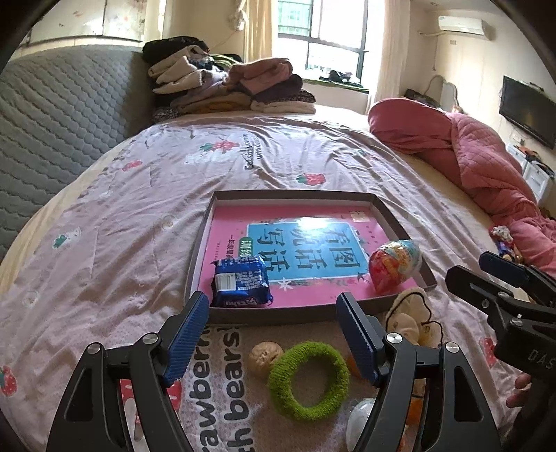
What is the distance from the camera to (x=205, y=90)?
973 millimetres

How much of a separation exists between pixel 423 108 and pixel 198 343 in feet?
3.409

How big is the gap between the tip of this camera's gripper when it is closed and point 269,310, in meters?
0.071

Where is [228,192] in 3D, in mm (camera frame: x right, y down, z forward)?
(-80, -79, 359)

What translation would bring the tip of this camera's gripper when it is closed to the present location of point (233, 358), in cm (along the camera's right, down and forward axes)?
(-3.9, 8.1, 5.1)

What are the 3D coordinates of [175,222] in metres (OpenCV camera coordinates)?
(-0.162, -0.027, 0.324)

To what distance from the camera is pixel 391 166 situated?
560mm

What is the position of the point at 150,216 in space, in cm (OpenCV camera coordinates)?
(-21.7, -3.9, 32.9)

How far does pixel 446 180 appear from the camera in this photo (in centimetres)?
58.9

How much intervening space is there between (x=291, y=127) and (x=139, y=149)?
55.5cm

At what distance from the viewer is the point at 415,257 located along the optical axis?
0.218 metres

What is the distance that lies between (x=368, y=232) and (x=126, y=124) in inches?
44.33

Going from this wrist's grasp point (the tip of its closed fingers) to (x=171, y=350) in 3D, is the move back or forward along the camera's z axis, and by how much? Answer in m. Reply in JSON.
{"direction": "back", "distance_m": 0.064}

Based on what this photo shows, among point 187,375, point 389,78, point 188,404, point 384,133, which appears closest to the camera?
point 188,404

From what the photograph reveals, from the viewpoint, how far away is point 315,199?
0.377 metres

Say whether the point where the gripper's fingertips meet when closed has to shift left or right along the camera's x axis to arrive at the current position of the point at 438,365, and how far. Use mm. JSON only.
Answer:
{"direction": "right", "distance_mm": 65}

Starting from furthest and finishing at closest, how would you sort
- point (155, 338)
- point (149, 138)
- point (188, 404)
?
point (149, 138)
point (188, 404)
point (155, 338)

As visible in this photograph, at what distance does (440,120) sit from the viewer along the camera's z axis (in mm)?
588

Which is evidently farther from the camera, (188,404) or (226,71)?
(226,71)

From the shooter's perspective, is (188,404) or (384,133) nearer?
(188,404)

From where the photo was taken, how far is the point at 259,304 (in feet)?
0.703

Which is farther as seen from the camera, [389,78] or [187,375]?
[389,78]

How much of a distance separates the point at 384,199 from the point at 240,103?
3.392 feet

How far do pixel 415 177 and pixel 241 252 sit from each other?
516 mm

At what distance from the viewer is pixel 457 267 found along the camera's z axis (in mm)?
102

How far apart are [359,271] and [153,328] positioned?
0.864 feet

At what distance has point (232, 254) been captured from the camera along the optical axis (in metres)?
0.285
